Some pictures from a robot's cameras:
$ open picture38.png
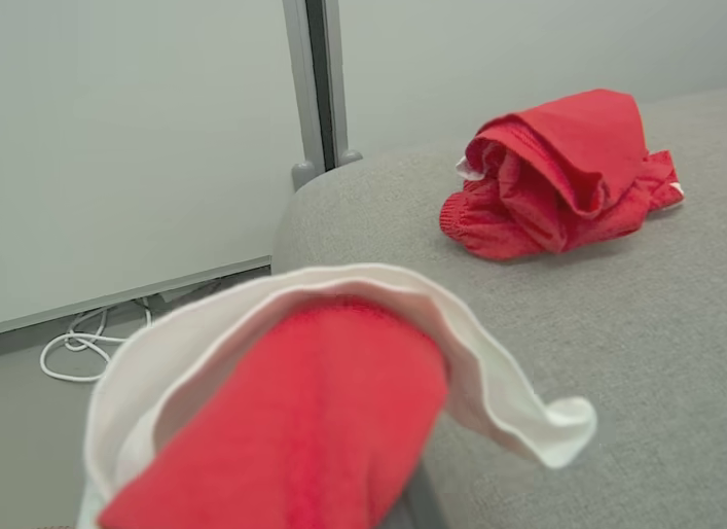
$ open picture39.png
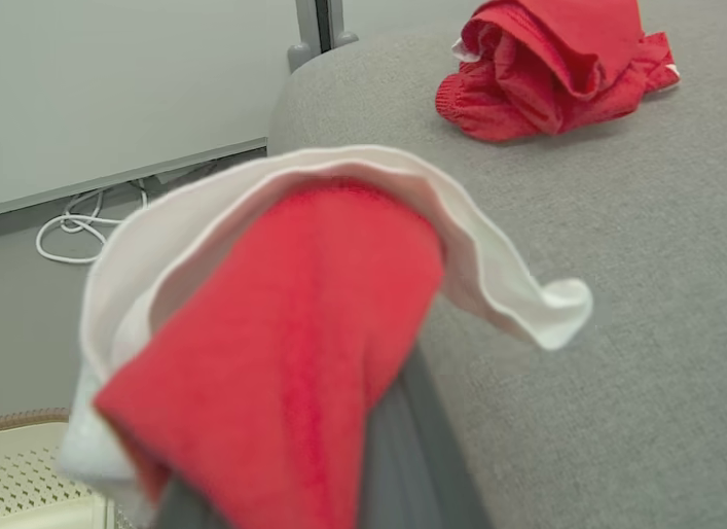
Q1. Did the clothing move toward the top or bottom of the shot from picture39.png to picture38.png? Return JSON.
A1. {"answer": "bottom"}

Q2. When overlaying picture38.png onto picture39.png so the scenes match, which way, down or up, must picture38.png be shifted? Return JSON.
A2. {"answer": "up"}

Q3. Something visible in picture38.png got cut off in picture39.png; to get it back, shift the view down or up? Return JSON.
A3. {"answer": "up"}

